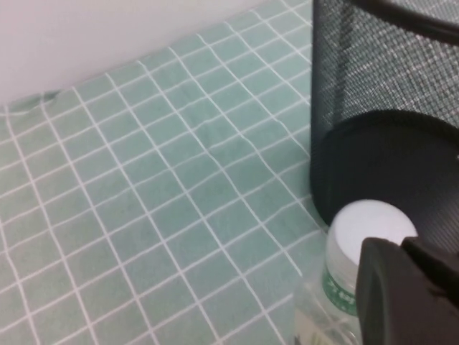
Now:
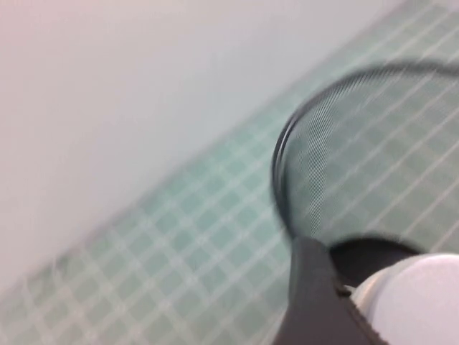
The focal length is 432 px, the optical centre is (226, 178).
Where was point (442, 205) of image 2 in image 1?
out of view
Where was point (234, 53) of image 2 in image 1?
out of view
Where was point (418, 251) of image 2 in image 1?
[458, 140]
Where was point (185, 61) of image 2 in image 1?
out of view
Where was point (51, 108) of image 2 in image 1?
out of view
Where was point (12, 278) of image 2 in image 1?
out of view
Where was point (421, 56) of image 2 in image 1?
out of view
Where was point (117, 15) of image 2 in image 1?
out of view
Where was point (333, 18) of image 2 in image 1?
out of view
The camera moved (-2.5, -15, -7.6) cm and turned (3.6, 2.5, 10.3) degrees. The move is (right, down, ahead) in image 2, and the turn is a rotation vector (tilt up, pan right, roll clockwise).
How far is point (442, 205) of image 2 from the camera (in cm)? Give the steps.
In image 1: out of view, so can't triangulate
Estimated depth ≈ 61.0 cm
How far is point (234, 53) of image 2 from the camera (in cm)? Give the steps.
In image 1: out of view, so can't triangulate
Estimated depth ≈ 66.1 cm
